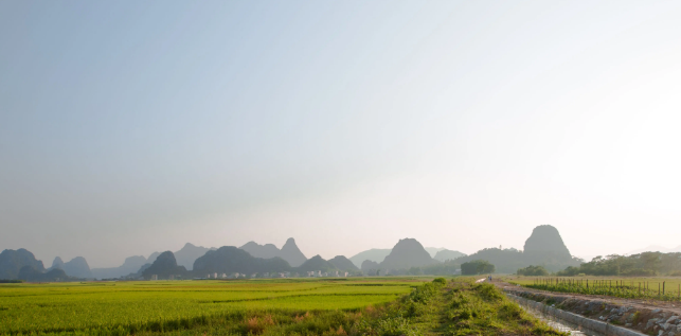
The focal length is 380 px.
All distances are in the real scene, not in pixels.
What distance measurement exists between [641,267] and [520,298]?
57712 mm

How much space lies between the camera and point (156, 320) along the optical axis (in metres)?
14.1

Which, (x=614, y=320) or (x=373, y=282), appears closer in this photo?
(x=614, y=320)

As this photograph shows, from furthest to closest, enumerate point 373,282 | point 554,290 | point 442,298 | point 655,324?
1. point 373,282
2. point 554,290
3. point 442,298
4. point 655,324

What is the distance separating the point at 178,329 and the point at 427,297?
14.2 m

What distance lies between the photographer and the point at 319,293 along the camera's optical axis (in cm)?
3104

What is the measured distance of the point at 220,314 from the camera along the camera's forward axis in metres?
15.6

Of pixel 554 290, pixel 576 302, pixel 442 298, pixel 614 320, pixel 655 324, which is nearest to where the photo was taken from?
pixel 655 324

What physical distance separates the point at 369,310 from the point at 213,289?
25.2 meters

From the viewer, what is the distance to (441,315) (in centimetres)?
1552

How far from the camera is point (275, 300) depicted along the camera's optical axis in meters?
23.2

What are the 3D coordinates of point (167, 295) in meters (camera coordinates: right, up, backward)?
(-12.12, -9.33, -28.50)

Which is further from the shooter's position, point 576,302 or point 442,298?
point 442,298

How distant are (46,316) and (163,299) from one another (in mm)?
8166

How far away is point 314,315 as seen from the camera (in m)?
15.2

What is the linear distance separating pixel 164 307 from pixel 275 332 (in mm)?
9007

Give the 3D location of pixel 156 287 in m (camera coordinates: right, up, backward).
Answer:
(-20.11, -13.68, -44.48)

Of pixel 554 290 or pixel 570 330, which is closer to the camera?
pixel 570 330

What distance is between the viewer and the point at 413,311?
1543 centimetres

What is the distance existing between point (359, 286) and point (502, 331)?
110 feet

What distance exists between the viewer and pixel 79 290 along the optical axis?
117ft

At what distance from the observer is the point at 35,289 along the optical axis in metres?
38.9

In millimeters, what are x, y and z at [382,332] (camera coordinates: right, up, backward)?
(1242, -4673, -10333)
